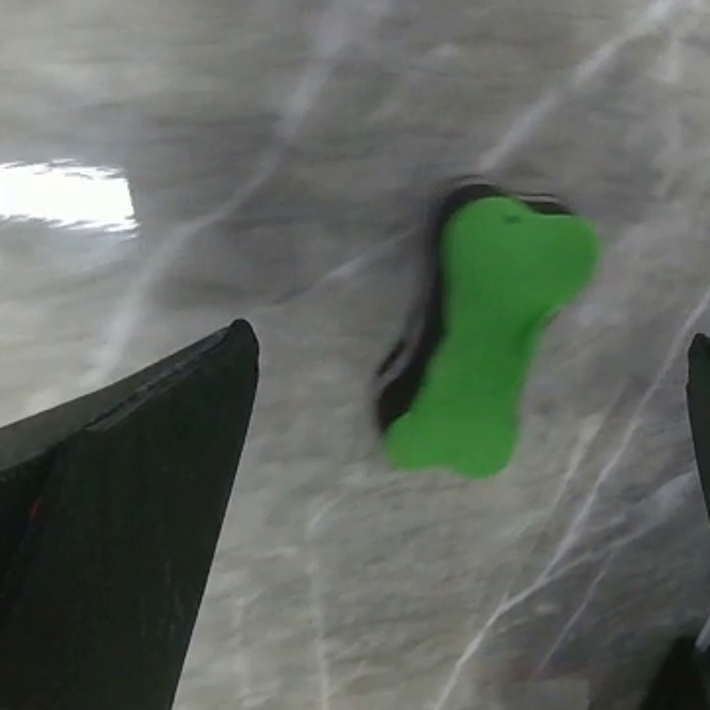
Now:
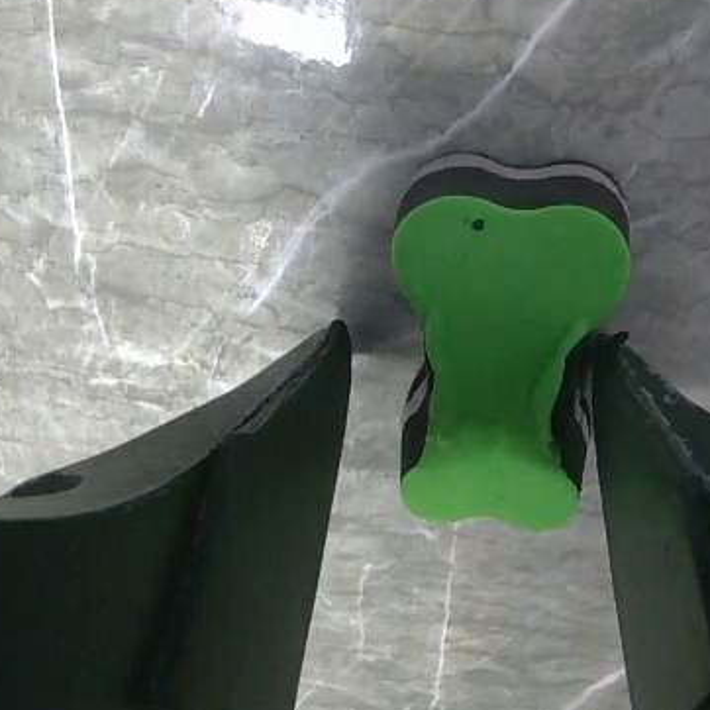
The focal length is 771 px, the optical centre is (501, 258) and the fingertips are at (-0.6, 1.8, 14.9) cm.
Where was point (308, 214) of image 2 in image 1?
[134, 285]
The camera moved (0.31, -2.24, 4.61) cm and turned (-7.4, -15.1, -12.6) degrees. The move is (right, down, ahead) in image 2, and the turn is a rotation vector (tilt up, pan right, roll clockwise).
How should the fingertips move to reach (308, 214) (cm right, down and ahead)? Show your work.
In image 1: (134, 285)
Lens distortion: small
With the camera's turn undone = (134, 285) rotated by (7.4, 15.1, 12.6) degrees = (370, 134)
Disparity in y = 134 - 214 = -80 px
Pixels from centre = 134 - 258 = -124 px
Depth = (focal length × move down - pixels from centre × move ahead) / disparity = (771 × (-2.24) - (-124) × 4.61) / (-80) = (-1727.04 - (-571.64)) / (-80) = -1155.4 / (-80) = 14.4 cm
Right of the camera = (x - centre x) × depth / focal length = (308 - 501) × 14.4 / 771 = -3.6 cm
Down from the camera = (y - centre y) × depth / focal length = (214 - 258) × 14.4 / 771 = -0.8 cm
Offset = (right, down, depth) - fingertips = (-3.6, -0.8, 14.4) - (-0.6, 1.8, 14.9) = (-3.0, -2.6, -0.5) cm
Between the fingers? no
